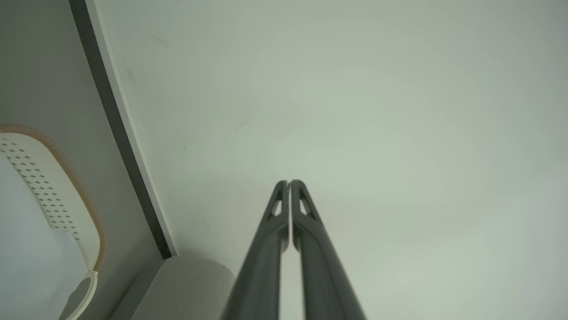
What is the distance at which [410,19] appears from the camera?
18.31 inches

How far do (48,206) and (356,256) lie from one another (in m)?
0.893

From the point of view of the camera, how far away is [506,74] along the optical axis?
0.501 meters

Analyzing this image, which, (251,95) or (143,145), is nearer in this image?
(251,95)

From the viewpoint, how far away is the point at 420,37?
48.1cm

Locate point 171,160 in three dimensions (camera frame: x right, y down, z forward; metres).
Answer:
(-0.342, -0.029, 0.648)

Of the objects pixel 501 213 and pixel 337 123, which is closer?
pixel 337 123

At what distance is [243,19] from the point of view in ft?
1.549

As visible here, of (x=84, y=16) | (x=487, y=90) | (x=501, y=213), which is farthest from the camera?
(x=501, y=213)

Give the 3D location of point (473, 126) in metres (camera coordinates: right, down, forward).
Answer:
(0.515, -0.117, 0.570)

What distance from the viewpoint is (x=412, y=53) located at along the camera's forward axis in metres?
0.497

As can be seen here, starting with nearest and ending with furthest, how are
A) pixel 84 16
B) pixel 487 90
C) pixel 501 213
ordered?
pixel 84 16 → pixel 487 90 → pixel 501 213

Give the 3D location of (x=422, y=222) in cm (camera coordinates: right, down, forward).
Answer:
(48.0, 18.4, 74.1)

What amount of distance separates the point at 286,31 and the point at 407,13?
270mm

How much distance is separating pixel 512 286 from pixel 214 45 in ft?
4.834

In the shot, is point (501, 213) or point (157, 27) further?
point (501, 213)

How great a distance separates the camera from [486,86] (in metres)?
0.519

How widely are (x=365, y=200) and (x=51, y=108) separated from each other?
2.763 ft

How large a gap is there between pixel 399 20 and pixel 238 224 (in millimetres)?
738

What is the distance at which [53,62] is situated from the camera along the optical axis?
0.429 meters

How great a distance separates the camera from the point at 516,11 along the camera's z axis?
1.437ft

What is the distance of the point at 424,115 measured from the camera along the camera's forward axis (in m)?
0.565

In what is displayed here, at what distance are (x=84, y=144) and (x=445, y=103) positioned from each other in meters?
0.918
